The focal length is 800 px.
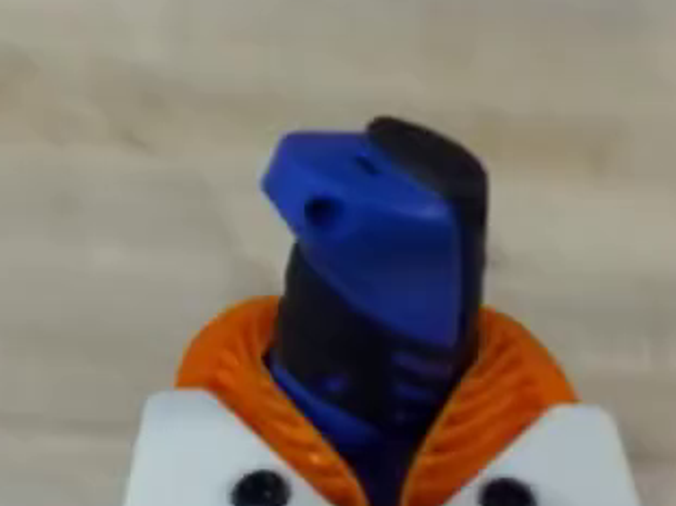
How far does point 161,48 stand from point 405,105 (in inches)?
5.03

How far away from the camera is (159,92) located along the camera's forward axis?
41.2 cm

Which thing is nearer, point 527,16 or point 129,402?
point 129,402

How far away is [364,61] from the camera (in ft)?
1.377

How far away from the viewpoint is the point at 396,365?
0.167 metres

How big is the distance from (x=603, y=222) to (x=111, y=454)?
275 millimetres

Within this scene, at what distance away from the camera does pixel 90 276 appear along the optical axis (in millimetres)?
397

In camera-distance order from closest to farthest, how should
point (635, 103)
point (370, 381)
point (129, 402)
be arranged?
point (370, 381), point (129, 402), point (635, 103)

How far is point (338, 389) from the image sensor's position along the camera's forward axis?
16.9 centimetres

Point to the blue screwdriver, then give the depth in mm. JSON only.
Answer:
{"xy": [377, 292], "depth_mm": 165}

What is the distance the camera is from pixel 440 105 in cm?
41.9

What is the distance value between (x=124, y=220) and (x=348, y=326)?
0.856ft

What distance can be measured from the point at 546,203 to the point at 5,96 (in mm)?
280

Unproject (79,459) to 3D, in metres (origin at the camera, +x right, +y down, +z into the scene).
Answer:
(-0.125, 0.100, 0.383)

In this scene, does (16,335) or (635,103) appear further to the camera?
(635,103)

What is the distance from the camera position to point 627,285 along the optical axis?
410 millimetres

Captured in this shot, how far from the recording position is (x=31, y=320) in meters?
0.392

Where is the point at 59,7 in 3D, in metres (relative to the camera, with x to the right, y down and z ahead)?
(-0.141, -0.124, 0.415)
